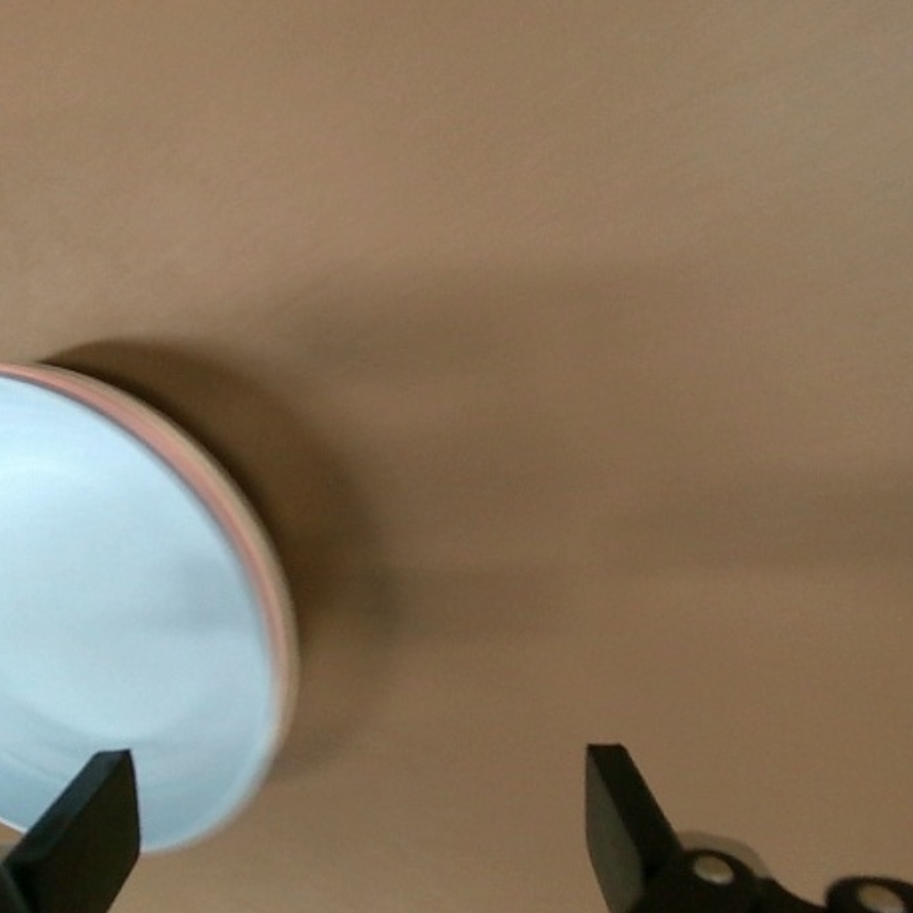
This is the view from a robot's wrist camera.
### Determine the lateral and vertical displacement of the end effector required to align it with the light blue plate @ [42, 583] in the gripper frame. Roughly is fine.
133 millimeters left, then 4 millimeters up

### what depth is the light blue plate @ [42, 583] at
Roughly is fine.
300 millimeters

